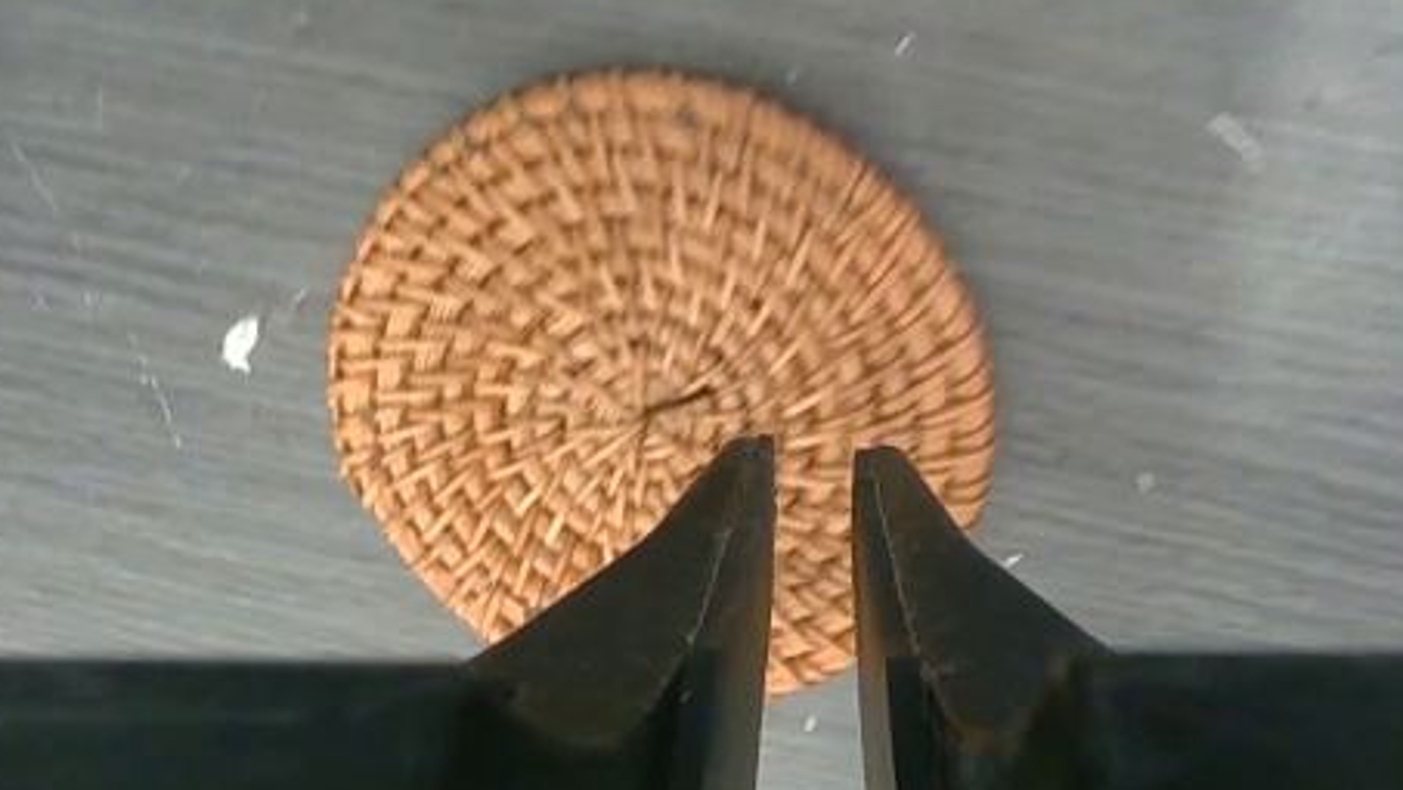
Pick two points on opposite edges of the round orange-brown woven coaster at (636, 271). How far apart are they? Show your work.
True span ≈ 9.8 cm
Edge pixels: (337, 310), (991, 433)
Span in pixels = √((991 - 337)² + (433 - 310)²) = 665 px
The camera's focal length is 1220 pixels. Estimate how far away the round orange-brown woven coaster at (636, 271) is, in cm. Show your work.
Depth = focal length · true span / span in pixels = 1220 · 9.8 / 665 = 18.0 cm
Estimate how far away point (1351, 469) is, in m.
0.177
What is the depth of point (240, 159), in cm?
18.0
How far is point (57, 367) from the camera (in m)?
0.193
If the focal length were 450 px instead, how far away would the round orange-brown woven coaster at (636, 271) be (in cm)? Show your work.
Depth = focal length · true span / span in pixels = 450 · 9.8 / 665 = 6.6 cm
